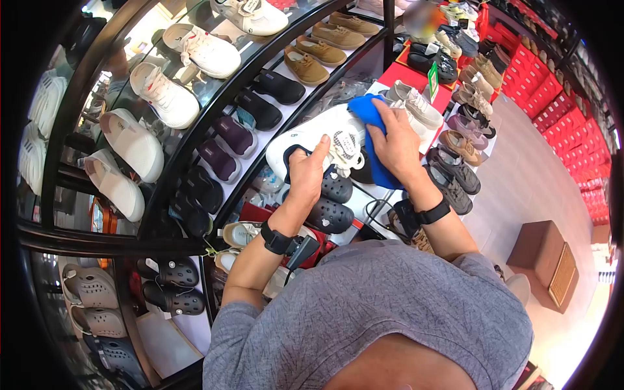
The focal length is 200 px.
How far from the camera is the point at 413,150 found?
29.4 cm

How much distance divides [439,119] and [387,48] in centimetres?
50.0

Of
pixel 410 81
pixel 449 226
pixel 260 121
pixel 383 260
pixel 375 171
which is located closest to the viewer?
pixel 383 260

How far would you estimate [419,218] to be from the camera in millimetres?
319

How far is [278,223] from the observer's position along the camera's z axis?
313mm

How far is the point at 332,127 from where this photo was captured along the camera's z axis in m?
0.33

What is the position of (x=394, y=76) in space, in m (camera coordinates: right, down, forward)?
(0.442, -0.734, 0.967)

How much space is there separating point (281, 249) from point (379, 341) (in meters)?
0.22

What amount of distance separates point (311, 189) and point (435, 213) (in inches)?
8.33

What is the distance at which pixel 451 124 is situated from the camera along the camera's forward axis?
27.60 inches

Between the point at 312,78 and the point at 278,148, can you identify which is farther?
the point at 312,78

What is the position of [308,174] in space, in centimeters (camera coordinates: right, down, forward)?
(-1.9, -3.9, 30.4)

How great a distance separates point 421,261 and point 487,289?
9.7 cm

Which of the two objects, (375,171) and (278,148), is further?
(375,171)

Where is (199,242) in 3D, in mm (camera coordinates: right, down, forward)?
(-432, 153, 606)

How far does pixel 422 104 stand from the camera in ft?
1.87

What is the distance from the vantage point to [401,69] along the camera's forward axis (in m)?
0.94

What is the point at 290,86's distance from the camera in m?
0.57

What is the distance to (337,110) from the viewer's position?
336mm

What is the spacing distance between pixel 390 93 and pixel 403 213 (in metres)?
0.50

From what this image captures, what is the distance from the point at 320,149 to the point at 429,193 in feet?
0.64

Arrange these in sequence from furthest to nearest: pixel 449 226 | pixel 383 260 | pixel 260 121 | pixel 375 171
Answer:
pixel 260 121 → pixel 375 171 → pixel 449 226 → pixel 383 260

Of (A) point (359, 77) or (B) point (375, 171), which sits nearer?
(B) point (375, 171)
